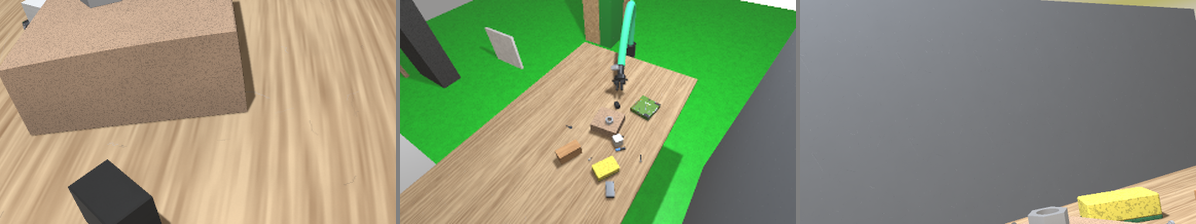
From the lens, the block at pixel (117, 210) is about 17.3 cm away.
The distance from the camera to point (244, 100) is 24.8 cm.
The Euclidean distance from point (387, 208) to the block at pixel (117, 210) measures 12.5 cm.
